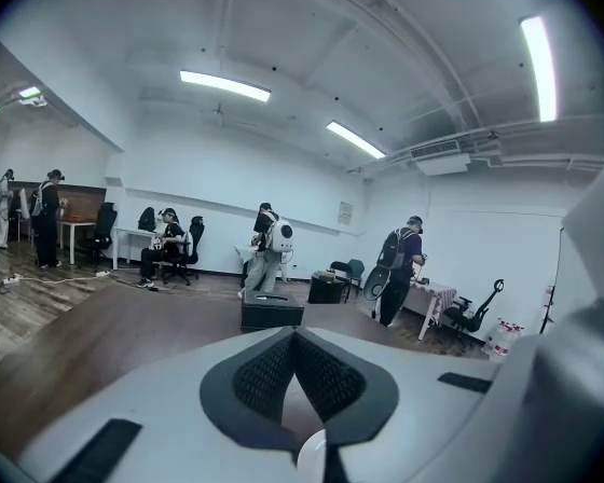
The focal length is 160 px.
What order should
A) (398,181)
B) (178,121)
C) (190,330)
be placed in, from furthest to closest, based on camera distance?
(398,181)
(178,121)
(190,330)

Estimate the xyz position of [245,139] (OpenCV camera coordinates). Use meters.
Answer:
(-1.265, -2.346, 3.253)

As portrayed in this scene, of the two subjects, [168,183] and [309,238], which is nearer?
[168,183]

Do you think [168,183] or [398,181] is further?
[398,181]

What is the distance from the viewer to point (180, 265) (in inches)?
106.18

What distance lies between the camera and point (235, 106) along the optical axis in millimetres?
2606

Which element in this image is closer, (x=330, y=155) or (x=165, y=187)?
(x=165, y=187)

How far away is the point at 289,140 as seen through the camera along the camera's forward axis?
353.6 cm

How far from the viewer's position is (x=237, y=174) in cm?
329.5

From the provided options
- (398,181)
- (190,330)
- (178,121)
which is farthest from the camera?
(398,181)

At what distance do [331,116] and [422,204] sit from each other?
2.794 meters

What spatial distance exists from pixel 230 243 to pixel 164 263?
1.552m

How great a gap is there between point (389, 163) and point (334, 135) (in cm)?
145.2

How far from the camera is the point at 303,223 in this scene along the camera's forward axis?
4108mm

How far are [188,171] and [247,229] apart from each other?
1.814 meters

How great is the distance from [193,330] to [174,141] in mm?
4038

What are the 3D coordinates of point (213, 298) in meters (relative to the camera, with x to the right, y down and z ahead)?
(-1.398, 0.895, 2.272)

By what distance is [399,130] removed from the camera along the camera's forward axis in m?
2.759

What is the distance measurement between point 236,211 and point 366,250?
365.7cm

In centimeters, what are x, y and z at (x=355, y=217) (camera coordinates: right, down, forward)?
(160.0, -73.0, 475.7)

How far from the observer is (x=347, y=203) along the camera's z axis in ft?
15.058

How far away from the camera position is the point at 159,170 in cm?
256.0

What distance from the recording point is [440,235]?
9.547ft
